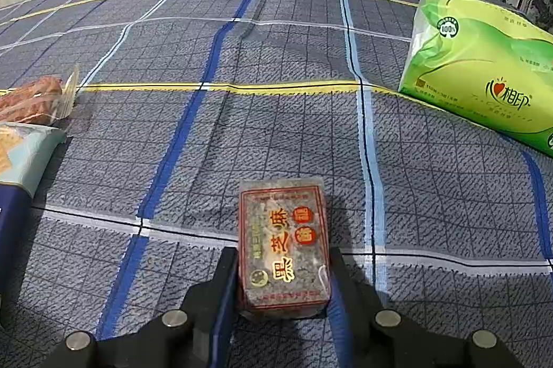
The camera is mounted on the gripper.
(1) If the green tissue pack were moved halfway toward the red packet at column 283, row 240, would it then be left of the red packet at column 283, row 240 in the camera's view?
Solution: no
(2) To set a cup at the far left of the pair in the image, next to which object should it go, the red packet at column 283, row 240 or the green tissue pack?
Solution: the red packet
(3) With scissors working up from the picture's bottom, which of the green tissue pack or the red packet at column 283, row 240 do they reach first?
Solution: the red packet
